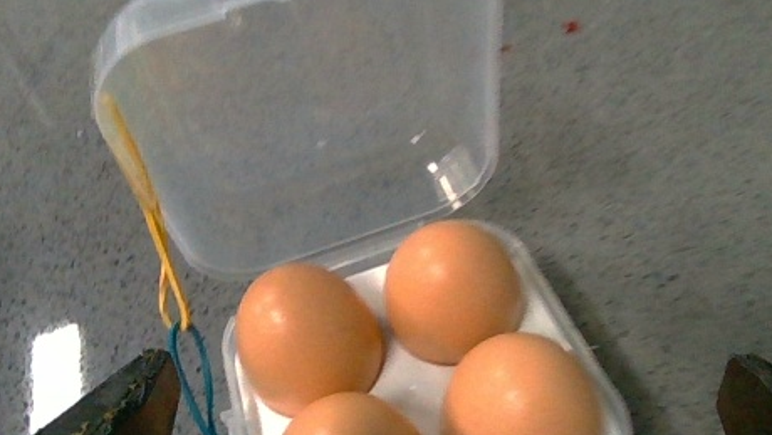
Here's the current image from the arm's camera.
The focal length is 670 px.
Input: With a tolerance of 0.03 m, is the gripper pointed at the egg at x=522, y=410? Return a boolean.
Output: false
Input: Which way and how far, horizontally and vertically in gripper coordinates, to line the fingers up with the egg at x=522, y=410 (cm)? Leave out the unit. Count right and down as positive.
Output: (2.4, 4.6)
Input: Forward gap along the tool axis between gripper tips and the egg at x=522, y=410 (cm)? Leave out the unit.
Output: 3.7
